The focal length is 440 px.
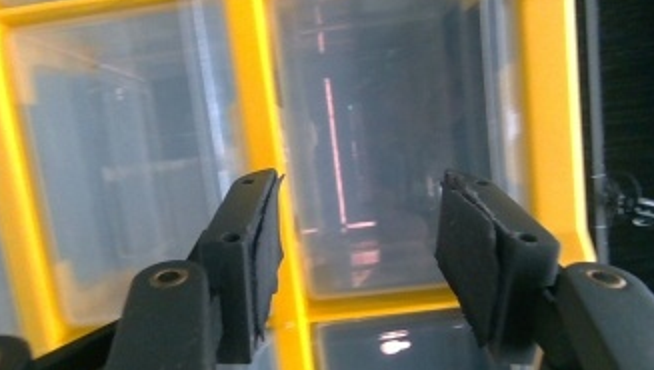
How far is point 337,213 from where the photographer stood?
16.0cm

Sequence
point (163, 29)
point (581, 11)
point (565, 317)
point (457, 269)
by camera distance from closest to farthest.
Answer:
point (565, 317) → point (457, 269) → point (163, 29) → point (581, 11)

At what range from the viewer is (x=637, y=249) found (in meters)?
1.939

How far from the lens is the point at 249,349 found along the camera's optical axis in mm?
78

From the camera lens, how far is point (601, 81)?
1.955 meters

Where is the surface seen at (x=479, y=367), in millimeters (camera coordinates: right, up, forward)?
(57, -69, 162)

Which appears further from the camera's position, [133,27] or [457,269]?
[133,27]

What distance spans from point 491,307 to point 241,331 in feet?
0.153

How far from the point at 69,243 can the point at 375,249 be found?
0.114m

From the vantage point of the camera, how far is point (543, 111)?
0.472 feet

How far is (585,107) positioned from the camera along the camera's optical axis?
1.956 metres

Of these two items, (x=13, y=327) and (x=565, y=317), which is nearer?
(x=565, y=317)

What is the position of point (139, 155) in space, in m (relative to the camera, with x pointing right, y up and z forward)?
(-0.068, 0.011, 0.158)

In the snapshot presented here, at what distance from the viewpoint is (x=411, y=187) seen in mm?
160

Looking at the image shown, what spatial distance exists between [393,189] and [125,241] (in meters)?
0.101

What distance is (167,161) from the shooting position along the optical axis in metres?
0.158

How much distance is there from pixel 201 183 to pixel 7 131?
0.069 meters
